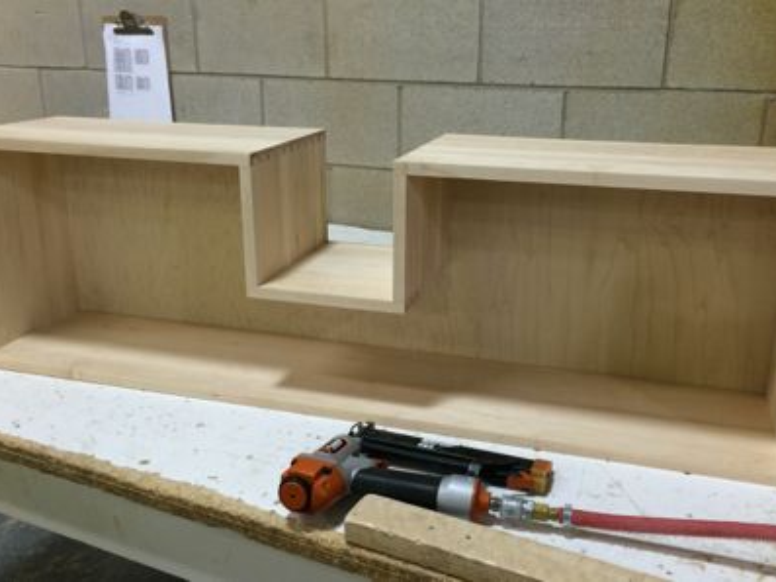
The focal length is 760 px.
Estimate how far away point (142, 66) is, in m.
2.117
